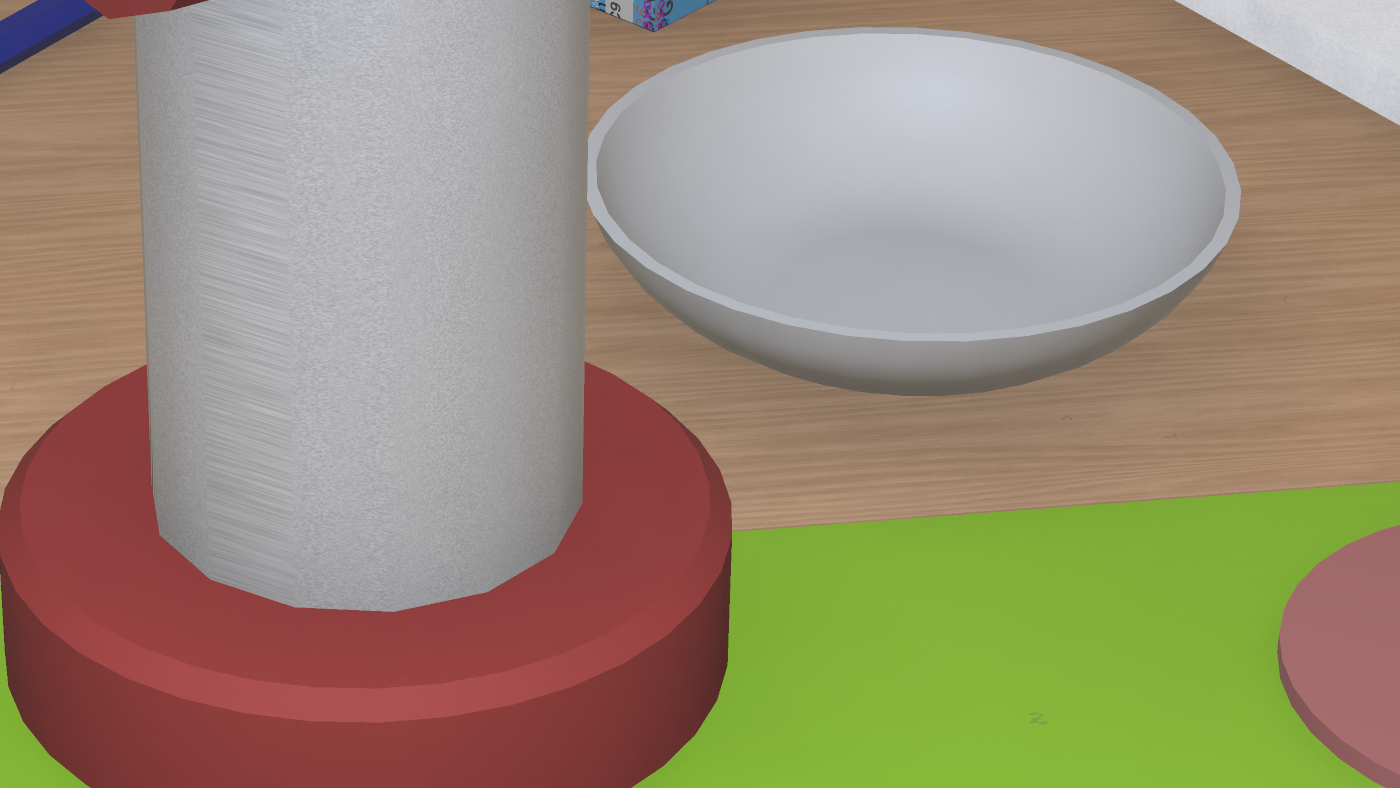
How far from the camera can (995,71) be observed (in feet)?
3.28

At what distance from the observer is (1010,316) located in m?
0.96

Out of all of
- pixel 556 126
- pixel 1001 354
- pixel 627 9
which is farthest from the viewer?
pixel 627 9

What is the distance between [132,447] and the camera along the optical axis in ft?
2.78

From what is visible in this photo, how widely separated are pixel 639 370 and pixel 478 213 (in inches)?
6.88

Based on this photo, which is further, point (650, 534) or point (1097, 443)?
point (1097, 443)

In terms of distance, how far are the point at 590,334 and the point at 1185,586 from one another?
14.1 cm

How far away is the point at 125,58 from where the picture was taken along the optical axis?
1.05m

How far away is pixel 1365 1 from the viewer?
1.09 metres

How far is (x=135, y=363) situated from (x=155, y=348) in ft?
0.46

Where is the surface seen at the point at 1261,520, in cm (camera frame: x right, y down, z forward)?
(10.6, 2.4, 90.2)

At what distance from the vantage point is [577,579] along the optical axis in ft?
2.67

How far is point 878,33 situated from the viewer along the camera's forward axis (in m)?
1.00

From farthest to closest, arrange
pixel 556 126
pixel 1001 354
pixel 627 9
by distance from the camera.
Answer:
pixel 627 9
pixel 1001 354
pixel 556 126

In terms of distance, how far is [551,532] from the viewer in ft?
2.68

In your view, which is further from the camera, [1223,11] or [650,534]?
[1223,11]

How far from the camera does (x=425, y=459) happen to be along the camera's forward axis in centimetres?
79.1

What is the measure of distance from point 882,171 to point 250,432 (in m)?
0.24

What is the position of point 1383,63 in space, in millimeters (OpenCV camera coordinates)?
(149, -72, 1042)

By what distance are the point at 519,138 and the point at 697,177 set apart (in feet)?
0.70

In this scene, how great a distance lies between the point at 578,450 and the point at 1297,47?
0.29 meters

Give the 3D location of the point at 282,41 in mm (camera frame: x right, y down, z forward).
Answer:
(-65, -55, 750)

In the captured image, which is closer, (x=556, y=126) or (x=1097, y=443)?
(x=556, y=126)
